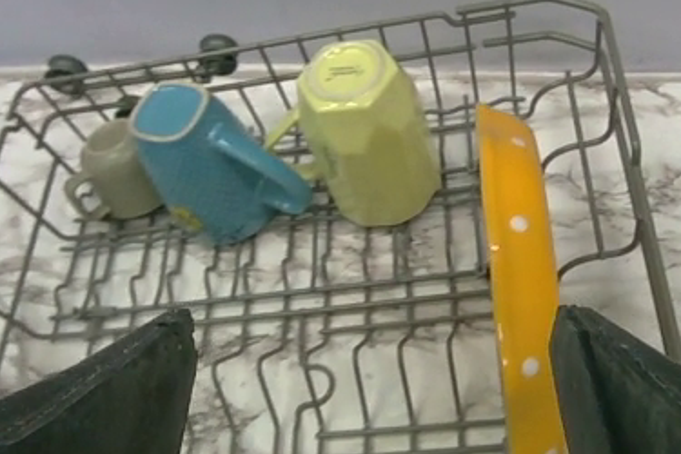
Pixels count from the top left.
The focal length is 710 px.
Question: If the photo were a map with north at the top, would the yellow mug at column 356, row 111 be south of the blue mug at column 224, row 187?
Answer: No.

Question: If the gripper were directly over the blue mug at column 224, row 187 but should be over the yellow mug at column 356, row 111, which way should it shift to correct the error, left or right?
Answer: Right.

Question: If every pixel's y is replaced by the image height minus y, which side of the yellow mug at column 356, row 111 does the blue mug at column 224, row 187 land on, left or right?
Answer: Left.

